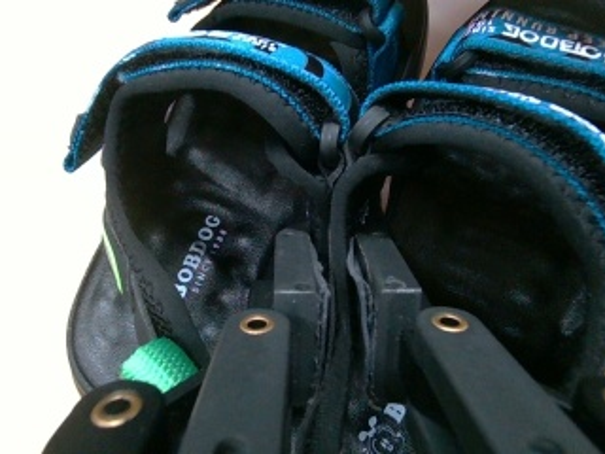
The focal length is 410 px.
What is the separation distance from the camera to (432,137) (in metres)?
0.09

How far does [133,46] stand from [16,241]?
0.16m

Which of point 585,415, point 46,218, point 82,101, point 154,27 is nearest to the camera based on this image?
point 585,415

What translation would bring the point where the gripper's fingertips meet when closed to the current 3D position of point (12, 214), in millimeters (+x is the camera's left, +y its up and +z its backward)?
(187, 14, -137)

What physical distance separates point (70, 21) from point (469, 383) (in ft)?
1.28

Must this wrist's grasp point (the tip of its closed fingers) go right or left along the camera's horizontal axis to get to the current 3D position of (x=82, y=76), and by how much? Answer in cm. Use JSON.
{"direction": "left", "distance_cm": 16.8}

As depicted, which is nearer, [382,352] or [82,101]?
[382,352]

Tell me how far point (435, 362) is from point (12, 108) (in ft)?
1.12

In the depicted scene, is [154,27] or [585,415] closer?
[585,415]

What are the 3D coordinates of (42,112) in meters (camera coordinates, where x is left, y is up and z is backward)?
(0.183, 0.081, -0.285)

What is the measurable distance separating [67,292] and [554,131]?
9.20 inches

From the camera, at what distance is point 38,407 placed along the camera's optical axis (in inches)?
7.76

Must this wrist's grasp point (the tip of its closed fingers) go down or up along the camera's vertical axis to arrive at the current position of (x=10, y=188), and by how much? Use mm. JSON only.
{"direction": "up", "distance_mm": 31}

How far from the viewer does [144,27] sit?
1.023ft

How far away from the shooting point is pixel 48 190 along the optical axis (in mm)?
254

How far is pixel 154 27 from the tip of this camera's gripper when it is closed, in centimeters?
28.1

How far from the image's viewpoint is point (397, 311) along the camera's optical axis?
7.8cm

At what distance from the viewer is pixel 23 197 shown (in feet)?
0.83

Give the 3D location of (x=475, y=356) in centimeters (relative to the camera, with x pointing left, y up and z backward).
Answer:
(-2.6, -2.0, -6.2)

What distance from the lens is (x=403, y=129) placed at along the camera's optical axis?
9.0 centimetres

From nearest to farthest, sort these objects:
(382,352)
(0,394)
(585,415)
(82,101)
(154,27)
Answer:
(585,415) < (382,352) < (0,394) < (82,101) < (154,27)

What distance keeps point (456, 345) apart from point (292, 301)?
1.18 inches

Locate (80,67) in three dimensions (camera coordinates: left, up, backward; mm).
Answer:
(165, 119, -301)

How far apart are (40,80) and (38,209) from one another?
0.12 m

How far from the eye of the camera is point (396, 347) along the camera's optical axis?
7.9cm

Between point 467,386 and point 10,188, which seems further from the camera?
point 10,188

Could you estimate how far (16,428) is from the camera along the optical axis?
19.4cm
